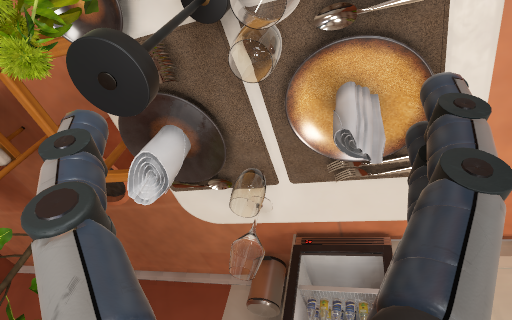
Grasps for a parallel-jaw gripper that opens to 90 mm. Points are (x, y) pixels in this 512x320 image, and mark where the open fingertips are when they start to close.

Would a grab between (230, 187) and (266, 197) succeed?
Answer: Yes

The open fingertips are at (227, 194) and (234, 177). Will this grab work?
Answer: No

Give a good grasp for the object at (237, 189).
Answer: [[232, 186], [266, 199]]

